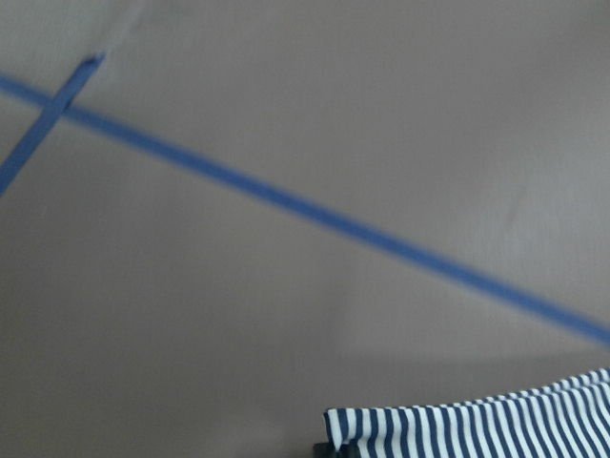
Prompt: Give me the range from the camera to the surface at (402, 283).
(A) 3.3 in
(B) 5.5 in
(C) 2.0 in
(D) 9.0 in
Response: D

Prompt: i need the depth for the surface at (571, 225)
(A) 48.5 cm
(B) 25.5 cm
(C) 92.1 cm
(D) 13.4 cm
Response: B

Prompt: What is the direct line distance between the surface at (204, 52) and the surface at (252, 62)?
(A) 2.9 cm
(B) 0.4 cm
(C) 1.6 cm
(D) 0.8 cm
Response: A

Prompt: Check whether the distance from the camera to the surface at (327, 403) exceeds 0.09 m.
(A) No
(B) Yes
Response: B

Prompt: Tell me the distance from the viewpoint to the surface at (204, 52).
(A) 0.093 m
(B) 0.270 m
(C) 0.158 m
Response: B

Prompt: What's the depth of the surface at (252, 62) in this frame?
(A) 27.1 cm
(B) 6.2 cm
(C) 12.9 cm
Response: A

